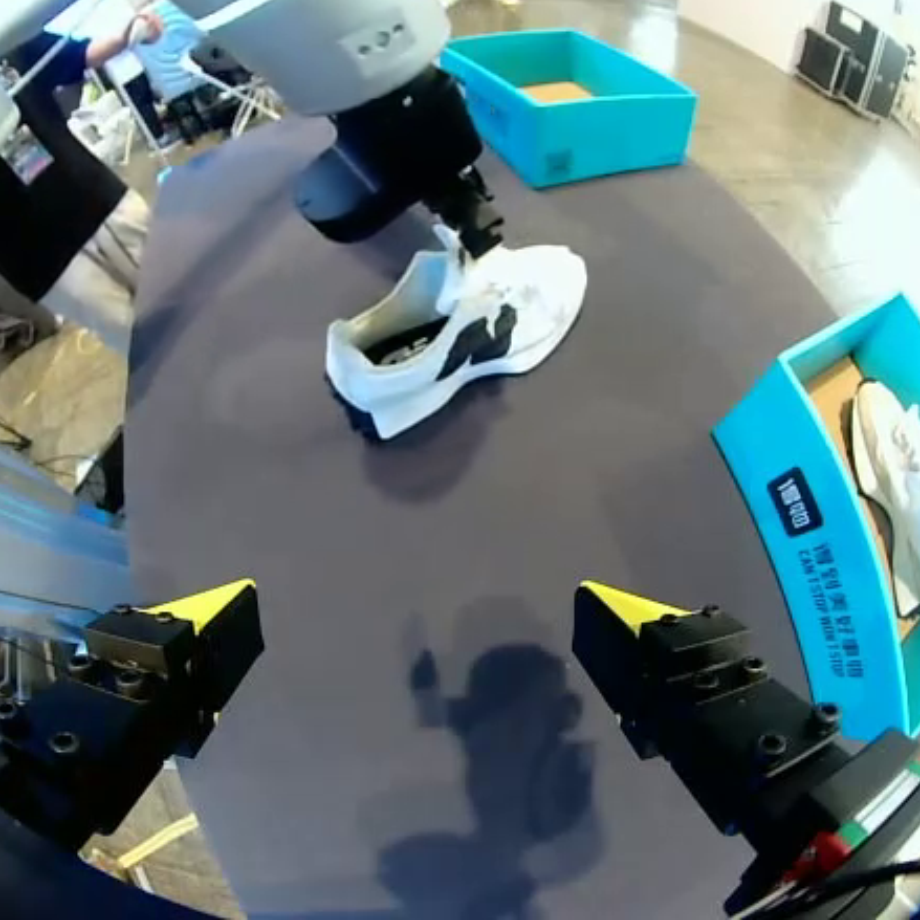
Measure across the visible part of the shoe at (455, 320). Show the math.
Real size ≈ 12.9 cm
Opposite edges: (422, 252), (482, 375)
Apparent size = √((482 − 422)² + (375 − 252)²) = 137 px
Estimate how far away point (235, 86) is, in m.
1.91
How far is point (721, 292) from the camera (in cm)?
43.8
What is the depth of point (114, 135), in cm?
287.3
